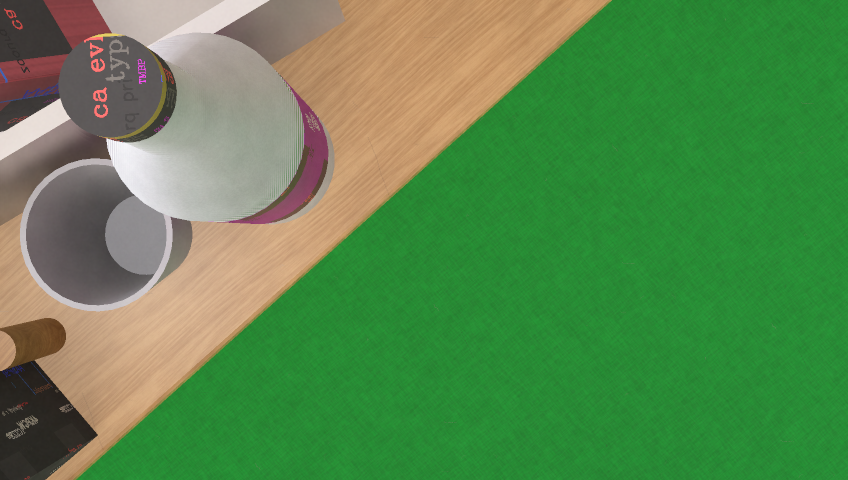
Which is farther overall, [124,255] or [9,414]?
[124,255]

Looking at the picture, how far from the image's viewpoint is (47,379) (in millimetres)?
587

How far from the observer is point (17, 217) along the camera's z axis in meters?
0.59

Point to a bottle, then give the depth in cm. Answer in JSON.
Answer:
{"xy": [200, 127], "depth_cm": 34.3}

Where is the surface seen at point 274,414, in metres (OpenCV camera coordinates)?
(-0.226, 0.264, 1.521)

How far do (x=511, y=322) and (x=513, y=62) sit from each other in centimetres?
96.1

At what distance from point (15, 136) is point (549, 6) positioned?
30.4 centimetres

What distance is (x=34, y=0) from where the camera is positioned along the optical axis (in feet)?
1.71

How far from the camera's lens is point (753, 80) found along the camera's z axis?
1517mm

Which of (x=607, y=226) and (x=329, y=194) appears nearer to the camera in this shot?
(x=329, y=194)

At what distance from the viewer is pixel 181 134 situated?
0.33 m

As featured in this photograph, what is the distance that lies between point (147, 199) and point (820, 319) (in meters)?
1.33

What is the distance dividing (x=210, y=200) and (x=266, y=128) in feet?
0.12

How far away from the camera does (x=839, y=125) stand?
1.52 m

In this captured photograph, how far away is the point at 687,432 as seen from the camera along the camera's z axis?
1.52 meters

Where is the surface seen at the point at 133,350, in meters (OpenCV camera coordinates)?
(-0.171, 0.065, 0.592)

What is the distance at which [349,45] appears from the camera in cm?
59.0

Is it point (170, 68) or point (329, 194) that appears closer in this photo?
point (170, 68)
